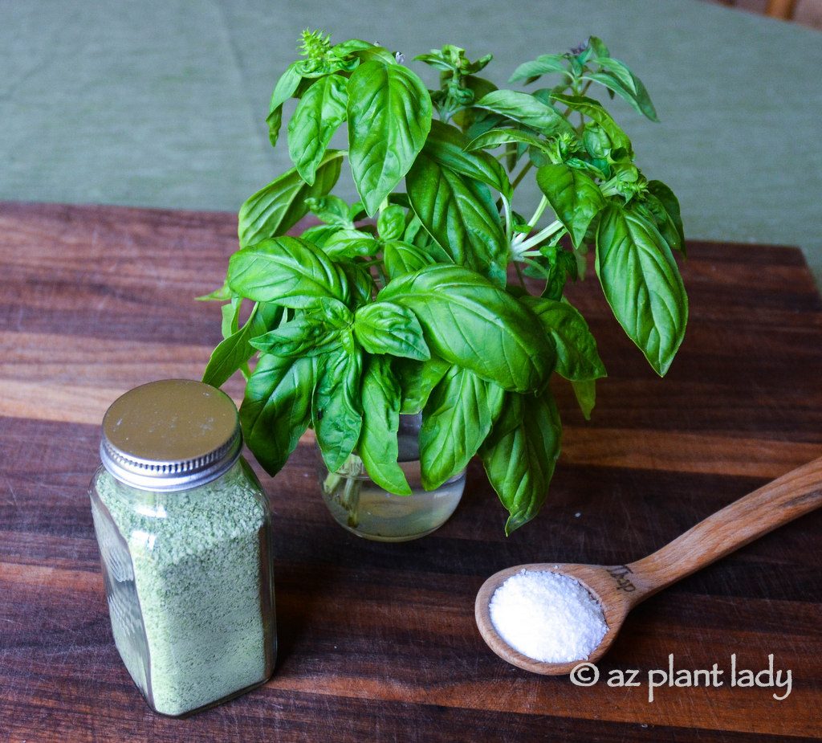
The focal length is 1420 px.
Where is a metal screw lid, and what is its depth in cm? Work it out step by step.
Location: (171, 435)
Opposite edges: (100, 445), (238, 426)
Apparent size = √((238 - 100)² + (445 - 426)²) = 139 px
True size ≈ 4.2 cm
Depth = focal length · true size / apparent size = 1420 · 4.2 / 139 = 42.9 cm
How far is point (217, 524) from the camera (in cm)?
43.2
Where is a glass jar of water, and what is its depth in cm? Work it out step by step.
Location: (385, 505)
Opposite edges: (324, 500), (465, 487)
Apparent size = √((465 - 324)² + (500 - 487)²) = 142 px
True size ≈ 5.2 cm
Depth = focal length · true size / apparent size = 1420 · 5.2 / 142 = 52.0 cm
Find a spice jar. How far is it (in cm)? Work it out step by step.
Location: (184, 547)
Opposite edges: (162, 381), (204, 705)
Apparent size = √((204 - 162)² + (705 - 381)²) = 327 px
True size ≈ 10.0 cm
Depth = focal length · true size / apparent size = 1420 · 10.0 / 327 = 43.4 cm
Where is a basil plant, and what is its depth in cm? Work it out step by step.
Location: (441, 262)
Opposite edges: (252, 447), (635, 76)
Apparent size = √((635 - 252)² + (447 - 76)²) = 533 px
True size ≈ 17.4 cm
Depth = focal length · true size / apparent size = 1420 · 17.4 / 533 = 46.4 cm
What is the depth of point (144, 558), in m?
0.42
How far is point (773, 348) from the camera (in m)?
0.66
